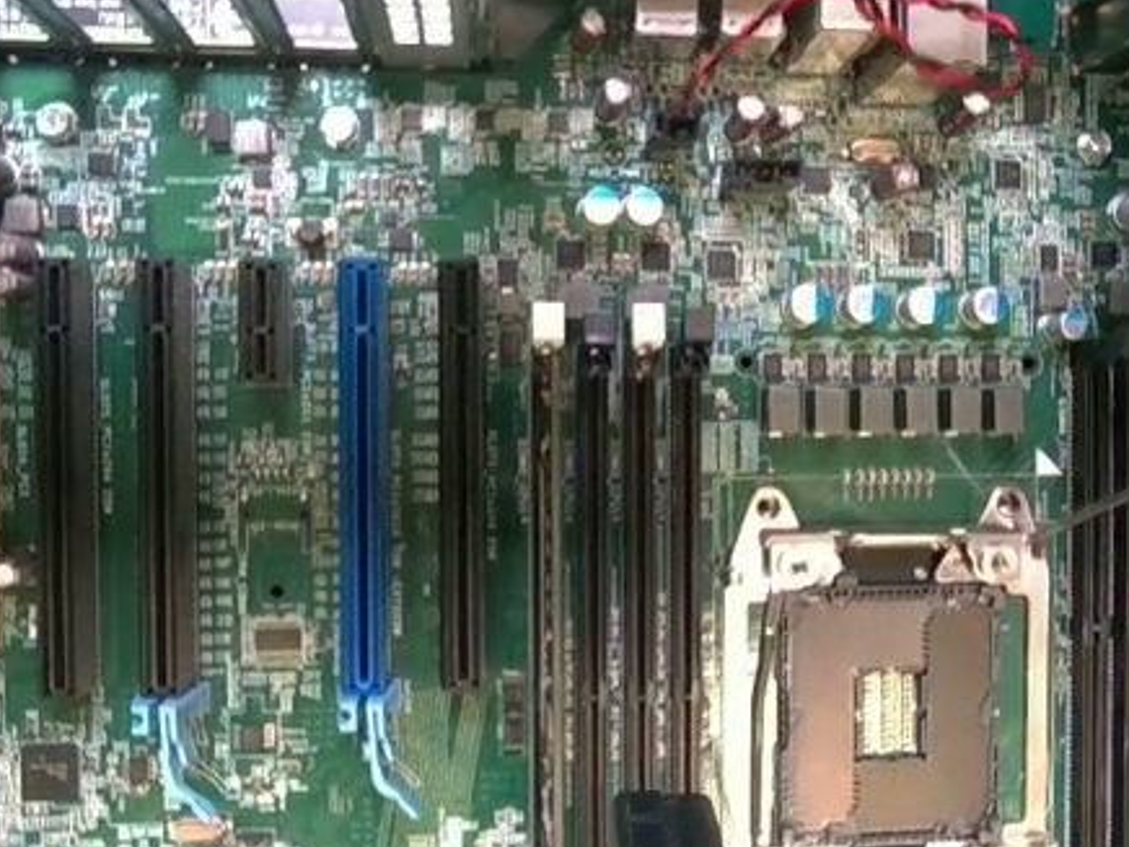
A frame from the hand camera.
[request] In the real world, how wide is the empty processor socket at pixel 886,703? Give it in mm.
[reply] 48 mm.
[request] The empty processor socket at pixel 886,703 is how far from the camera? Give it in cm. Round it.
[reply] 23 cm.
